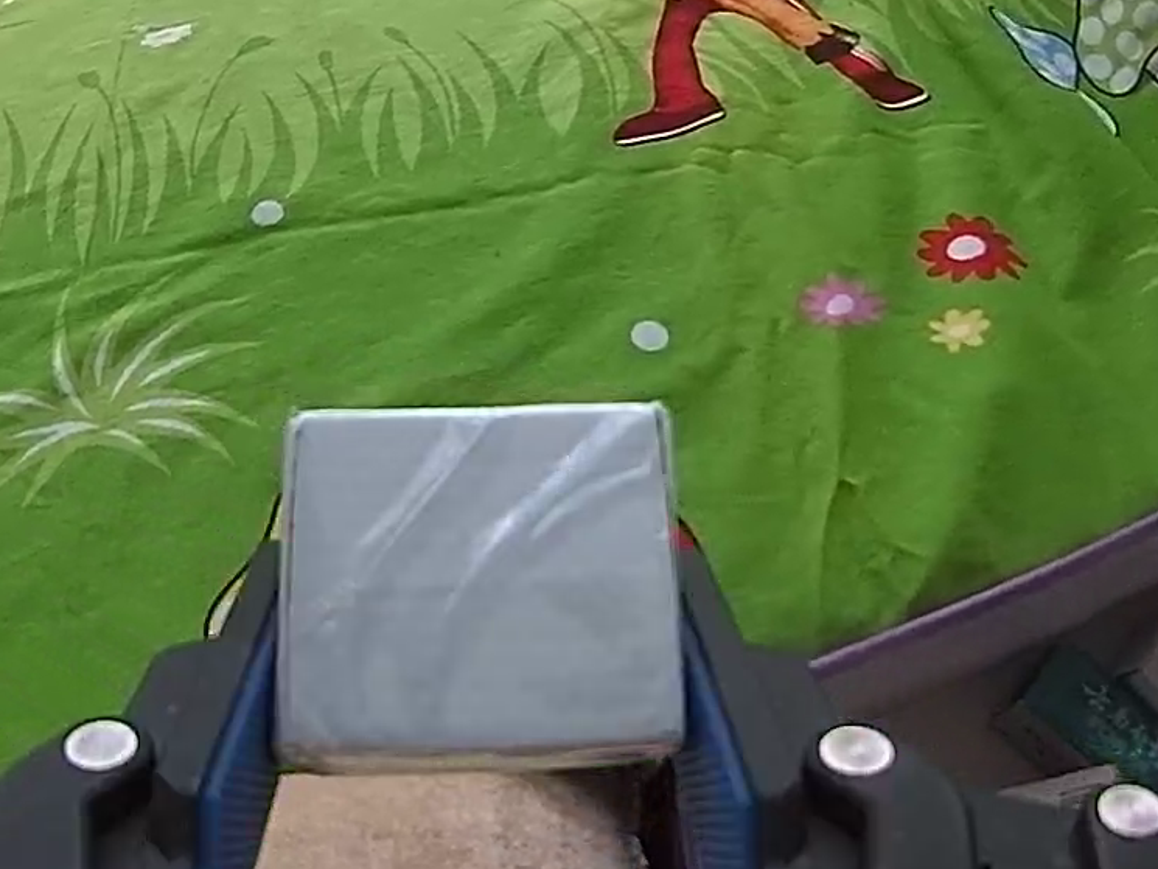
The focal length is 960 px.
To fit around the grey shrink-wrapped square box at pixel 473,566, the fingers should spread 4.2 cm.
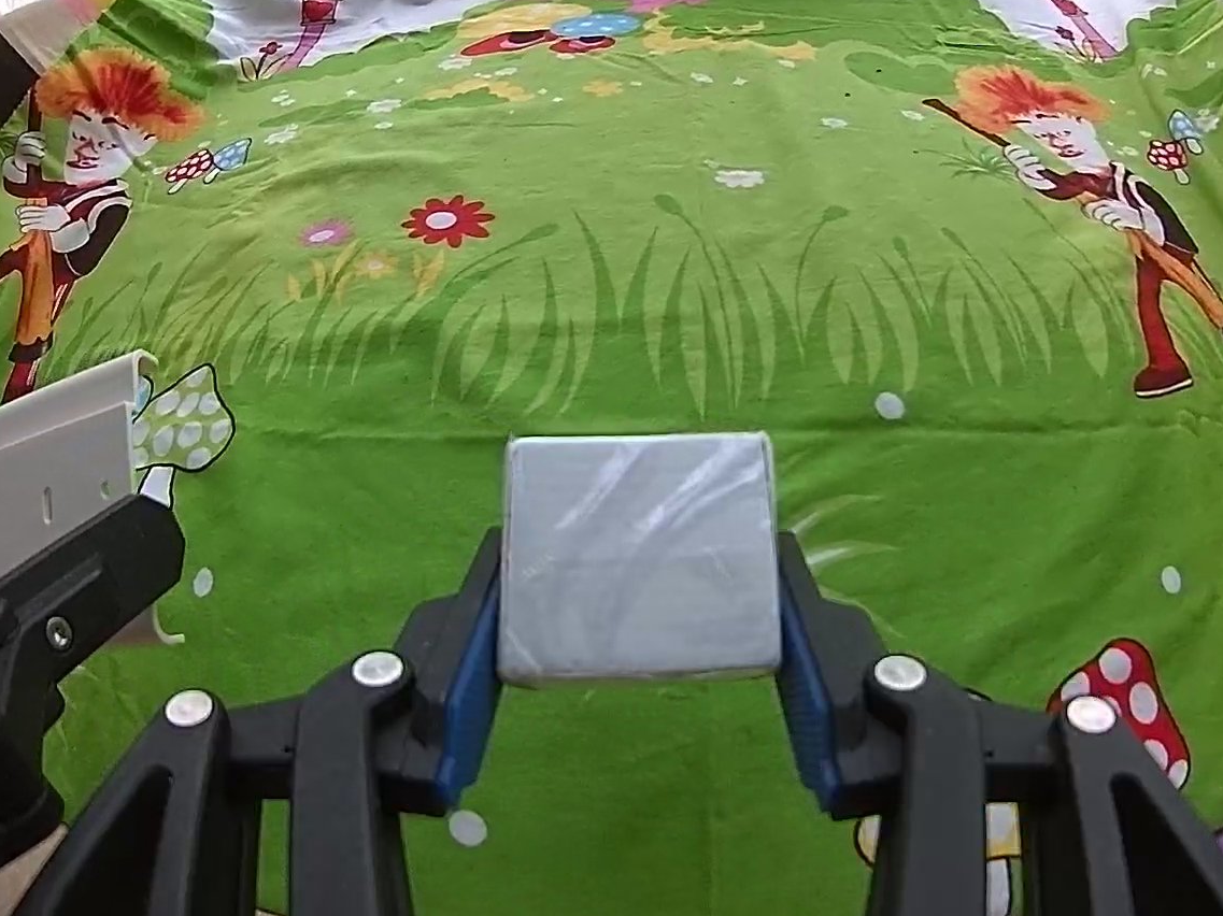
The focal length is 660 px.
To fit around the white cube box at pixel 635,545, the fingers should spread 4.2 cm.
